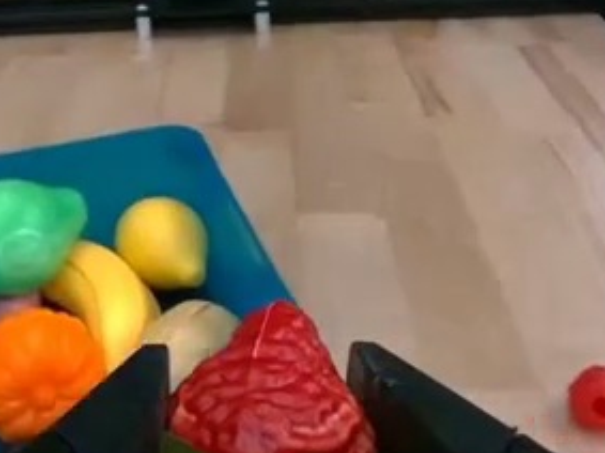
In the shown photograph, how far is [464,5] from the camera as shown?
0.66 meters

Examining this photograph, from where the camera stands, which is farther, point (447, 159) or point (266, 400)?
point (447, 159)

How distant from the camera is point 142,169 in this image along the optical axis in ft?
1.07

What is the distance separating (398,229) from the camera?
38.3cm

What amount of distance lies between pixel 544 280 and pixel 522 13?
1.272ft

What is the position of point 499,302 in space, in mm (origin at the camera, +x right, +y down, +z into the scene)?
(89, 36, 336)

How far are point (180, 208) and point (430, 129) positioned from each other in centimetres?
21.9

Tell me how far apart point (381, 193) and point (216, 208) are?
0.14 metres

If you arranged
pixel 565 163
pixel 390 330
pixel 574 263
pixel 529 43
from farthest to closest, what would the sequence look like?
pixel 529 43
pixel 565 163
pixel 574 263
pixel 390 330

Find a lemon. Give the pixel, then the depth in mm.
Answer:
(161, 240), 301 mm

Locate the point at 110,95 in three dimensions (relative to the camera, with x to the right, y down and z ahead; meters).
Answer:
(-0.149, -0.101, 0.522)

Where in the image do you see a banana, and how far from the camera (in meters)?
(103, 293), 0.279 meters

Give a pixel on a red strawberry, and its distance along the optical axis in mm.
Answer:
(272,417), 80 mm

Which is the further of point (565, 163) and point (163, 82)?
point (163, 82)

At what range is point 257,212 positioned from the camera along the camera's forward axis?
0.39 m

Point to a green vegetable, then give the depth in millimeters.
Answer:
[16,231], 259 millimeters

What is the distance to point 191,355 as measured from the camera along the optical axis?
9.49 inches

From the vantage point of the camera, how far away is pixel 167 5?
62.5 cm

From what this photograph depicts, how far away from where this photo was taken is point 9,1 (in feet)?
2.18

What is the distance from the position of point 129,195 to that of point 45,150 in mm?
45

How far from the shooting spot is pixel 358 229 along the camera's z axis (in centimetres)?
38.2
